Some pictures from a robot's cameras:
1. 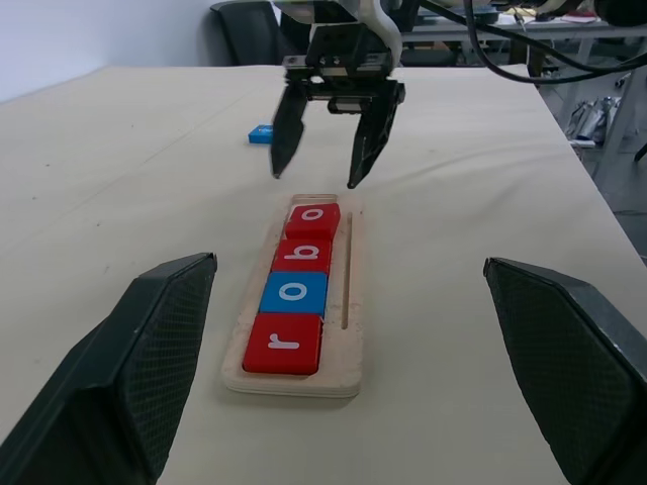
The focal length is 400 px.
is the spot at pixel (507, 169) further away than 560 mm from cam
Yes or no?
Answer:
no
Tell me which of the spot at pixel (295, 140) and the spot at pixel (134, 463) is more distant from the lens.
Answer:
the spot at pixel (295, 140)
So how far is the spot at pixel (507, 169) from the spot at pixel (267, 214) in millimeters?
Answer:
approx. 218 mm
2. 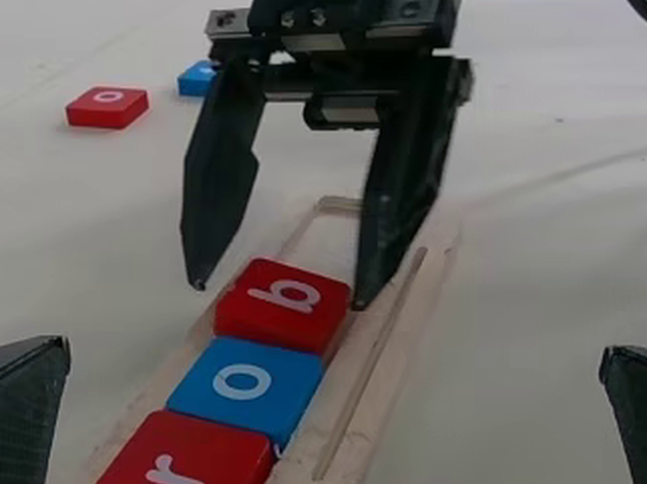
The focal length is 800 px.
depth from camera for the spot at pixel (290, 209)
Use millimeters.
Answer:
approx. 300 mm
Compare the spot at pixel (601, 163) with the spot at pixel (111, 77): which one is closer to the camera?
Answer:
the spot at pixel (601, 163)
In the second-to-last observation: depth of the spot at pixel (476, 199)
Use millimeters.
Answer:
approx. 315 mm
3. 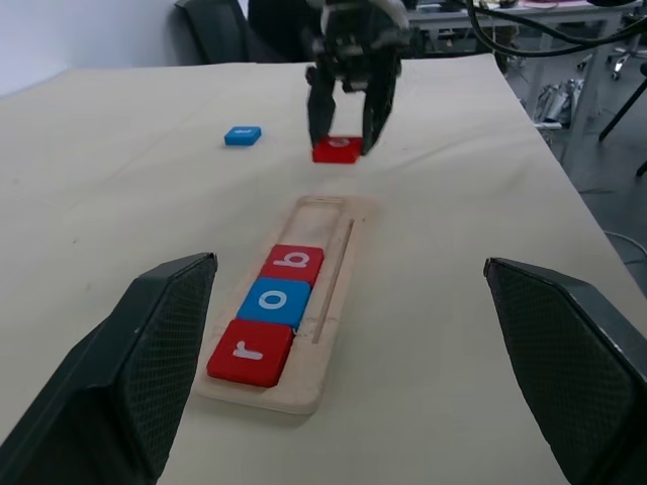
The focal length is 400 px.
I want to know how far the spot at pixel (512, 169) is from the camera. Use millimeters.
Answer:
approx. 337 mm
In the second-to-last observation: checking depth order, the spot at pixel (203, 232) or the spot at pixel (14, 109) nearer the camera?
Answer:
the spot at pixel (203, 232)
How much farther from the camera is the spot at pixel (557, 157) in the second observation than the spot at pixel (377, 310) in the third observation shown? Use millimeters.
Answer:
140 mm
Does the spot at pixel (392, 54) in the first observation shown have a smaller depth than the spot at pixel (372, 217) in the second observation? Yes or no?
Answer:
no
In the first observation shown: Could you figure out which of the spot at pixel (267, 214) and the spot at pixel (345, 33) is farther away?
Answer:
the spot at pixel (267, 214)
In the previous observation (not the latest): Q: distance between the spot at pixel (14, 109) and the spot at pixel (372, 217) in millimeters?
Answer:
approx. 284 mm
